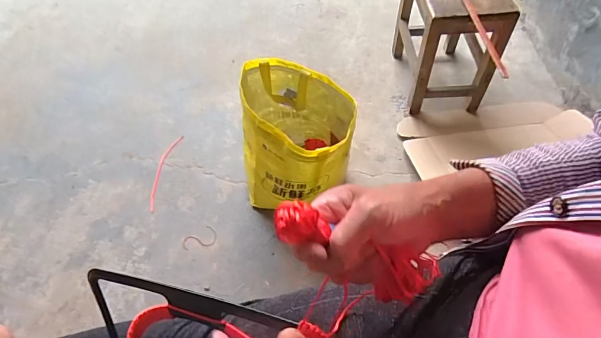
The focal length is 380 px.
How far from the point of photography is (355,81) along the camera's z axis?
1150 millimetres

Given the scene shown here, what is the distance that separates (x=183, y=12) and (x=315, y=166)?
101.7cm

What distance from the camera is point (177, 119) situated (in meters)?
1.055

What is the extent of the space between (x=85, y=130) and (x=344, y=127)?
2.401ft

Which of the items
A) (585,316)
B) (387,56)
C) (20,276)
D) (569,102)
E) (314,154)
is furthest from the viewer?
(387,56)

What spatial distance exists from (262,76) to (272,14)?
583 mm

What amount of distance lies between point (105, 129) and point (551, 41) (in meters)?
1.264

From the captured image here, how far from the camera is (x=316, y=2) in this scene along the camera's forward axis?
1.393m

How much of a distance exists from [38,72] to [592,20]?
5.049 feet

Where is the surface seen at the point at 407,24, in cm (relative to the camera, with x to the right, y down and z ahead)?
(29.7, -40.1, 105.8)

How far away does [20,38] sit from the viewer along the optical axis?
127.4 centimetres

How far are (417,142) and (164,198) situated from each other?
0.643 m

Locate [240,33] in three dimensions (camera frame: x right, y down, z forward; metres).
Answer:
(-0.202, -0.454, 1.277)

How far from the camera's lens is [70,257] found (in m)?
0.834

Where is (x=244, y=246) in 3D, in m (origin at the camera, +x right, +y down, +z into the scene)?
(-0.124, 0.172, 0.841)

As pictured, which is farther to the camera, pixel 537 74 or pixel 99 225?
pixel 537 74

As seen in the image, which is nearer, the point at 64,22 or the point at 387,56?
the point at 387,56

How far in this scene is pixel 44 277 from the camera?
813 millimetres

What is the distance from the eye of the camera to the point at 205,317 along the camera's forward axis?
417mm

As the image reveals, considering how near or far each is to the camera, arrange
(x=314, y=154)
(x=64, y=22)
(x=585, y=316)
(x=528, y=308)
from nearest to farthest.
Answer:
(x=585, y=316)
(x=528, y=308)
(x=314, y=154)
(x=64, y=22)

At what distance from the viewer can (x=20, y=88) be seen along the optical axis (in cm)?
116.0

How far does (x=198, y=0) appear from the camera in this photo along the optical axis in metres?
1.475

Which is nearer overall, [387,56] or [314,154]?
[314,154]
